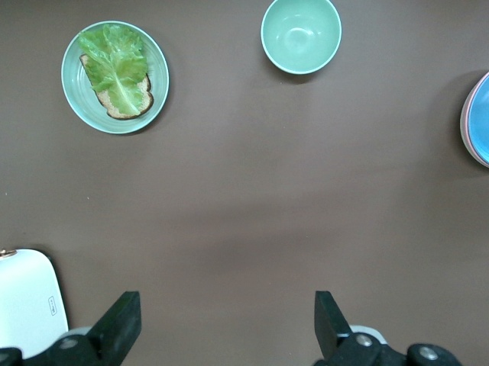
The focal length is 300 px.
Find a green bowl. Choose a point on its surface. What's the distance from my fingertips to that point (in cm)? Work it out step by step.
Where the fingertips would meet: at (228, 298), depth ≈ 16.4 cm
Green bowl: at (301, 34), depth ≈ 53.1 cm
Forward = object depth - fingertip depth = 53.1 - 16.4 = 36.7 cm
Right of the fingertips ≈ 10.9 cm
Down from the fingertips ≈ -33.6 cm
Total distance = sqrt(forward^2 + right^2 + down^2) = sqrt(36.7^2 + 10.9^2 + (-33.6)^2) = 50.9 cm
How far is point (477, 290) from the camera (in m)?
0.602
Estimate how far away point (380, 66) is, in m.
0.542
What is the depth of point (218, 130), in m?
0.568
